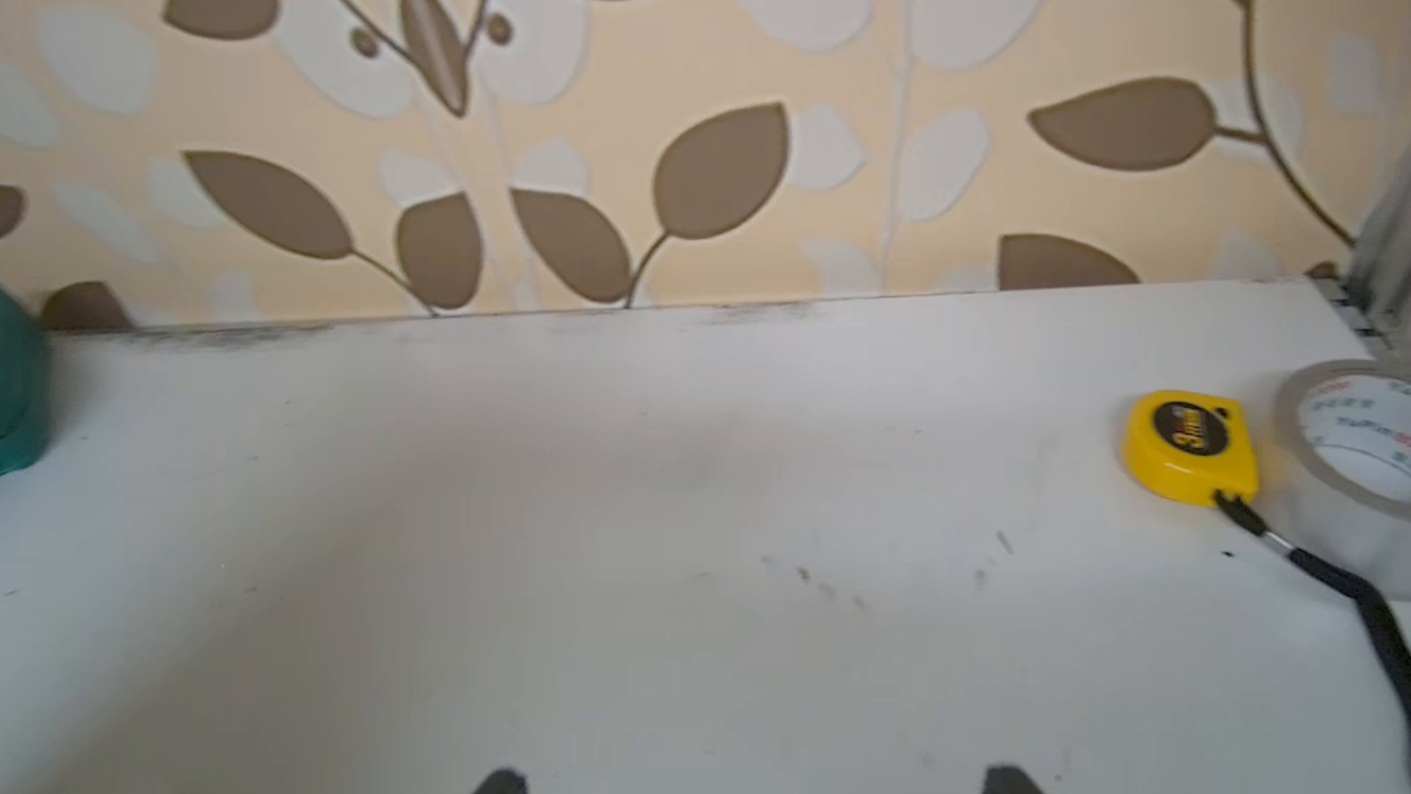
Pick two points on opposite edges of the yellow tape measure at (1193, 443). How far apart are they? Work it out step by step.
Actual span ≈ 5.3 cm
Opposite edges: (1185, 502), (1201, 394)
Span in the image = √((1201 - 1185)² + (502 - 394)²) = 109 px
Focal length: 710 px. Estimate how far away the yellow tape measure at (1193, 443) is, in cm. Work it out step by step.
Depth = focal length × actual span / span in the image = 710 × 5.3 / 109 = 34.5 cm
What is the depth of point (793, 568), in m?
0.341
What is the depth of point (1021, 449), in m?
0.376
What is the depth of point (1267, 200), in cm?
47.0
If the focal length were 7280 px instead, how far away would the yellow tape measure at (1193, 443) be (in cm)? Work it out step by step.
Depth = focal length × actual span / span in the image = 7280 × 5.3 / 109 = 354.0 cm
